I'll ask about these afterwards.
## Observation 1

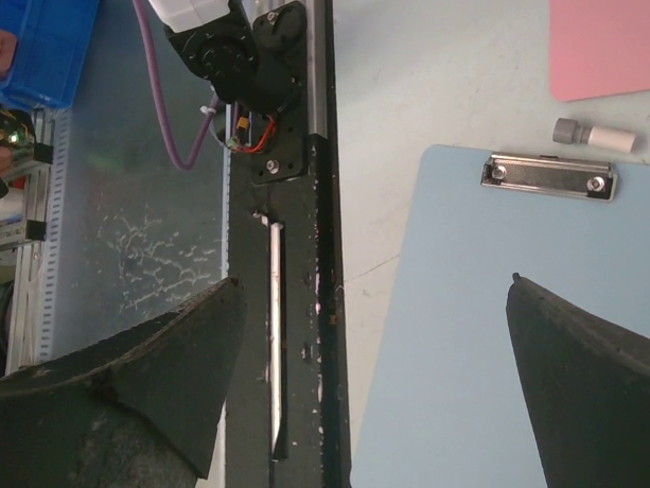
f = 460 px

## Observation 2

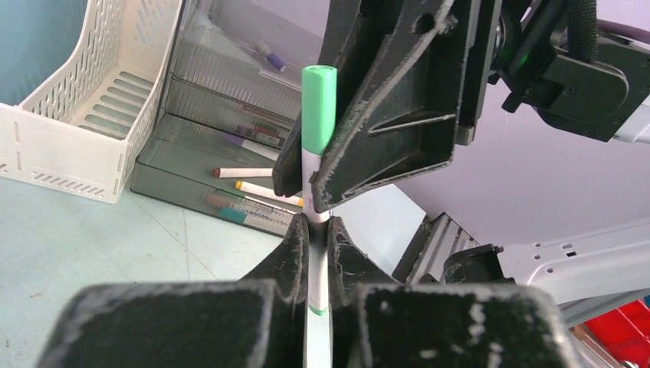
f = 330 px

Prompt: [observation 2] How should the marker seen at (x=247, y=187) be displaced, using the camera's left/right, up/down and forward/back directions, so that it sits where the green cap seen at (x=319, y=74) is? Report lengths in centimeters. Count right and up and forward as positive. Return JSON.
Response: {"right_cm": 10.5, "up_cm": 4.1, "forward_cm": -33.2}

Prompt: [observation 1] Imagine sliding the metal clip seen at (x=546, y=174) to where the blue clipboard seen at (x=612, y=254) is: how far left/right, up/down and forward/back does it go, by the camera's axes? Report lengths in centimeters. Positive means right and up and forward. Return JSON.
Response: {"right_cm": 3.9, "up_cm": -6.0, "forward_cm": -2.5}

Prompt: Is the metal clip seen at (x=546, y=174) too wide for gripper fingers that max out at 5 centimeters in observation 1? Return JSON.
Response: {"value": false}

